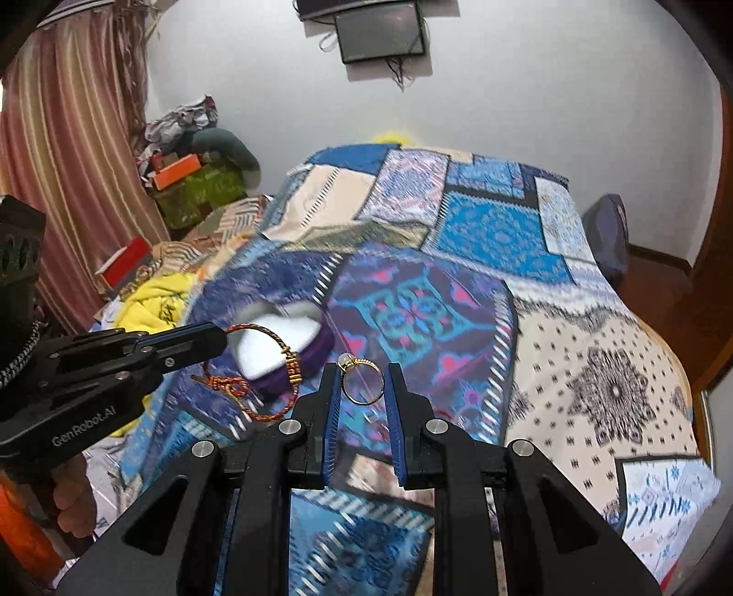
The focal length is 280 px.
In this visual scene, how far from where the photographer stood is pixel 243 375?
0.23m

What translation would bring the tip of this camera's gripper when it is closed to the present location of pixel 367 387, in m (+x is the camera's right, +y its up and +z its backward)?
(0.008, -0.038, -0.116)

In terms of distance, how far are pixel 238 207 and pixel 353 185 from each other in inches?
25.77

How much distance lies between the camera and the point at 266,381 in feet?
0.75

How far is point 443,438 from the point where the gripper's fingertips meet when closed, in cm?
6.2

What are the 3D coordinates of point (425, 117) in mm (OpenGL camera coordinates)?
(332, 902, -1136)

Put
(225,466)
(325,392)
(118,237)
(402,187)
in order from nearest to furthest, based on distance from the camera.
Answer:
(225,466), (325,392), (402,187), (118,237)

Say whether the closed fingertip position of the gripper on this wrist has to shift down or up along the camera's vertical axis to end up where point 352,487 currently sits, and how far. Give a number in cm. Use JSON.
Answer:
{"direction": "down", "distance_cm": 10.0}

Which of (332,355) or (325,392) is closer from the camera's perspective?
(325,392)

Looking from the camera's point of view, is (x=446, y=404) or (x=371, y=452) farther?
(x=446, y=404)

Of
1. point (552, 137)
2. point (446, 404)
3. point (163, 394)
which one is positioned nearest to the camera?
point (446, 404)

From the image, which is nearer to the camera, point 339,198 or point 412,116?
point 339,198

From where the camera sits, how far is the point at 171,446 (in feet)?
0.65

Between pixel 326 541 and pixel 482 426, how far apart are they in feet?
0.50

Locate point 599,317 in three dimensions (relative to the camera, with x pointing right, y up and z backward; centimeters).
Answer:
(27.7, -1.7, -23.6)

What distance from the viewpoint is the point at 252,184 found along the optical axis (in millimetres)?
1711

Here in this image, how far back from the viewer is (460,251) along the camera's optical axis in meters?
0.43

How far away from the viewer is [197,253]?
89.3cm

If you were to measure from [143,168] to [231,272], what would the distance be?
1.76 meters

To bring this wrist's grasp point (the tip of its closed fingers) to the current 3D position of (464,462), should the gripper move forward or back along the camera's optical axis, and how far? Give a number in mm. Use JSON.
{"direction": "back", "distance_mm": 68}

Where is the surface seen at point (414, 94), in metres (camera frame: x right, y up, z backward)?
(0.274, 0.997, -1.063)

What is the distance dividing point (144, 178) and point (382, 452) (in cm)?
198.2

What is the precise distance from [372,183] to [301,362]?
0.54m

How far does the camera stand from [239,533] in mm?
40

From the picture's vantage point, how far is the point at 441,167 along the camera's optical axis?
0.64m

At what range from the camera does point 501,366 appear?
22.8 centimetres

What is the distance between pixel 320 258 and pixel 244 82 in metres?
1.62
